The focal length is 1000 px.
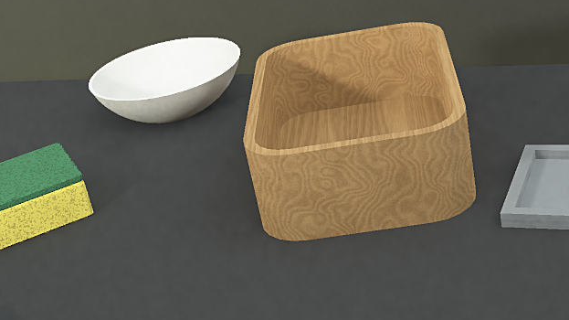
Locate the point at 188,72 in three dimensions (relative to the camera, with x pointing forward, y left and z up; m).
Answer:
(0.943, 0.090, 0.082)

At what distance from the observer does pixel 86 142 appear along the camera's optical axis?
34.49 inches

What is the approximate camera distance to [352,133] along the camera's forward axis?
2.570ft

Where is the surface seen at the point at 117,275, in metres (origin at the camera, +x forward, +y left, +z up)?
(0.667, 0.111, -0.077)

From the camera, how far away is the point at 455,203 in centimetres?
65.0

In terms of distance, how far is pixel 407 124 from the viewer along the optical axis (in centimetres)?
77.9

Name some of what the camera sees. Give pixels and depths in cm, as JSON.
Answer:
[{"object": "tray", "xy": [559, 187], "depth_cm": 65.4}, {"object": "bin", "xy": [356, 105], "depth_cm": 82.9}, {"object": "sponge", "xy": [4, 205], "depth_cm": 71.6}]

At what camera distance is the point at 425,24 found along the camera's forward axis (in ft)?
2.600

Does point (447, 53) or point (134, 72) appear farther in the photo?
point (134, 72)

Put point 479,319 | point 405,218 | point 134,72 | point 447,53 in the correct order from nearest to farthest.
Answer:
point 479,319, point 405,218, point 447,53, point 134,72

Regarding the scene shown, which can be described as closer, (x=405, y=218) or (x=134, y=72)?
(x=405, y=218)

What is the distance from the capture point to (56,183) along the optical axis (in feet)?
2.389

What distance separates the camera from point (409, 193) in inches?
25.29

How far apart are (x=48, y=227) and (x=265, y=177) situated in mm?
187

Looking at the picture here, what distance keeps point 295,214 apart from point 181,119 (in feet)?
0.830

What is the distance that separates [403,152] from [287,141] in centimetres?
18.0

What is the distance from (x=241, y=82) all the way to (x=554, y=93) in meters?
0.291

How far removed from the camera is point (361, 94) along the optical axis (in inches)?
32.52
